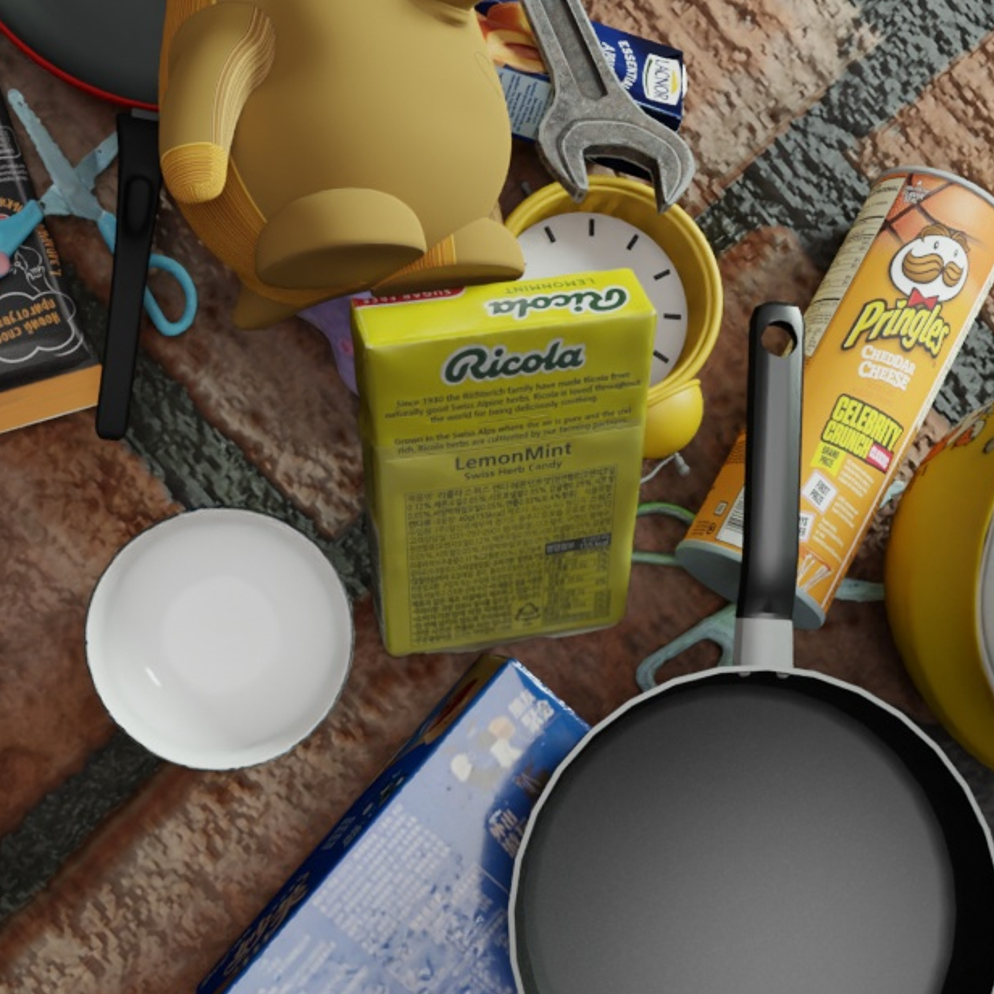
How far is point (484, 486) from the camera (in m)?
0.625
